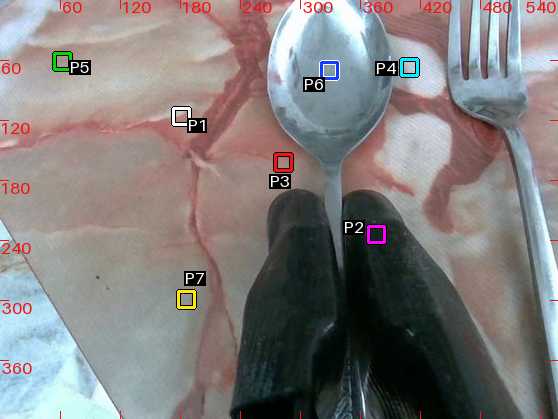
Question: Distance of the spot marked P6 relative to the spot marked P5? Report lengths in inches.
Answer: 4.2

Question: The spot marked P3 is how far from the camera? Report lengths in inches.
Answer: 4.5

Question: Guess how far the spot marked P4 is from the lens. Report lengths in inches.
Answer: 4.8

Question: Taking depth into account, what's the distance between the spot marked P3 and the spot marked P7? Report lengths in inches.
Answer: 2.0

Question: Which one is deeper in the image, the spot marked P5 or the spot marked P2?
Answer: spot marked P5

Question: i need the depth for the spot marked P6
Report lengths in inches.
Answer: 4.7

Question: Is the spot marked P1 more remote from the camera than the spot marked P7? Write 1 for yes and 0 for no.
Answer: 1

